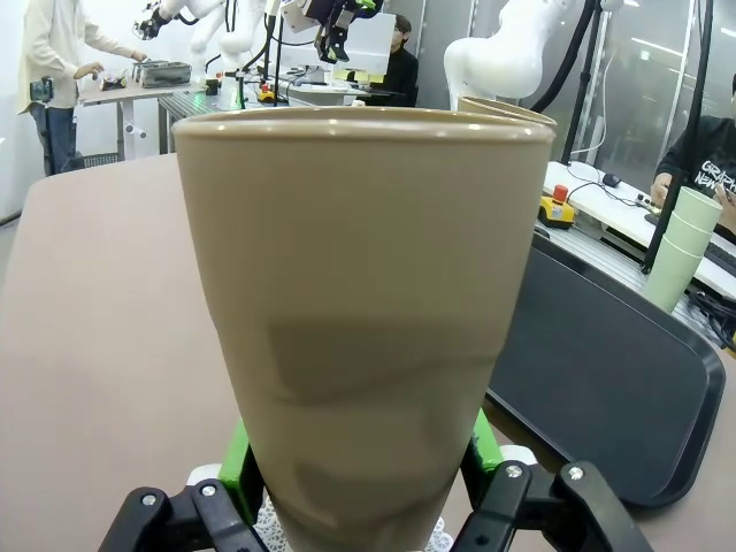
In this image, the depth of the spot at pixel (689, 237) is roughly 53 cm.
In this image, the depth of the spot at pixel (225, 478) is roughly 9 cm.
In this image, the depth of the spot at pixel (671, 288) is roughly 58 cm.
